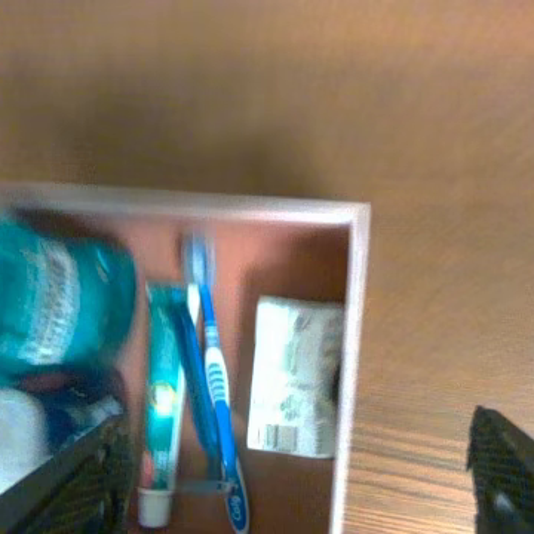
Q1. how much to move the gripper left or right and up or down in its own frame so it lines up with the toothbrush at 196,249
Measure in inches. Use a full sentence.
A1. To line the gripper up with the toothbrush at 196,249 in its own frame, it should move 2.3 in to the left and 2.0 in down.

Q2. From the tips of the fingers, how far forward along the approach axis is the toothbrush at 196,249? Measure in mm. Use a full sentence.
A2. Projected onto the approach axis, the distance from the fingertips to the toothbrush at 196,249 comes to 222 mm.

